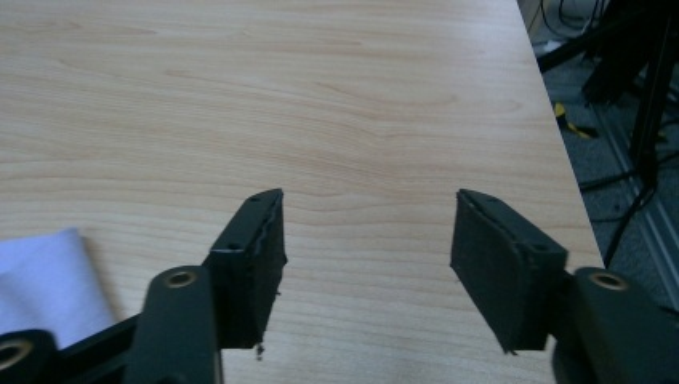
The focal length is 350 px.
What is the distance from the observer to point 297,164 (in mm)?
201

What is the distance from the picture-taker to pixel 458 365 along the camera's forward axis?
0.136 meters

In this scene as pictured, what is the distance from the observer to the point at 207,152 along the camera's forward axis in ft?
0.681

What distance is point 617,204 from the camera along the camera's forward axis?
37.66 inches

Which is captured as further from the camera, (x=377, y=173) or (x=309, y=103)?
(x=309, y=103)

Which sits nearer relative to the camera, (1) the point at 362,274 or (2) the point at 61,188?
(1) the point at 362,274

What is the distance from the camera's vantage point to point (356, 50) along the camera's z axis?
0.272 metres

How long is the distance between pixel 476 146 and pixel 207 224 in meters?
0.158

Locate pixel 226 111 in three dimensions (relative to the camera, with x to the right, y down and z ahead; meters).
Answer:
(-0.075, -0.053, 0.231)

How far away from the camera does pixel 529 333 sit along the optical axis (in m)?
0.068

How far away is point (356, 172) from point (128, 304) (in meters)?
0.127

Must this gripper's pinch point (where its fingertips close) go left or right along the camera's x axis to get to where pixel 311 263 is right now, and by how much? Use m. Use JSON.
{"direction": "left", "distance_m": 0.022}

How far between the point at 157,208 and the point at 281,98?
10.7 centimetres

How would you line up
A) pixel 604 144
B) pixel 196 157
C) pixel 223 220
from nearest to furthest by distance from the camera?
pixel 223 220 → pixel 196 157 → pixel 604 144

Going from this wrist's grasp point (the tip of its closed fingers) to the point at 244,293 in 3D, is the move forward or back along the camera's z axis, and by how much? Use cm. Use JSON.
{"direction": "back", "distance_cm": 4.3}

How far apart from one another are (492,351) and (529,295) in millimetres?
88

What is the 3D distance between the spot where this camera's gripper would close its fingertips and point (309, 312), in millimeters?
62

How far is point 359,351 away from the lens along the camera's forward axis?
5.49 inches

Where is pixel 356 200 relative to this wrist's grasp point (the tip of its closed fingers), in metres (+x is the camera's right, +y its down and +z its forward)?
(0.000, -0.002, 0.072)

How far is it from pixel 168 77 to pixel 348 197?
171 millimetres

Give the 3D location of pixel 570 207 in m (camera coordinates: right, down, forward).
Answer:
(0.121, 0.008, 0.180)

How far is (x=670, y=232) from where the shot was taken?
897 millimetres

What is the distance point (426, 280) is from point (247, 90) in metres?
0.175

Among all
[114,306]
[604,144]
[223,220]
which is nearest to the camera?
[114,306]

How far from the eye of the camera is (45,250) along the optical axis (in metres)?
0.167

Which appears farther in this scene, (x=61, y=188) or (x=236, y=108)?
(x=236, y=108)

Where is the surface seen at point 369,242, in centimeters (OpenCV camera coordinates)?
(1.5, 2.5, 17.0)
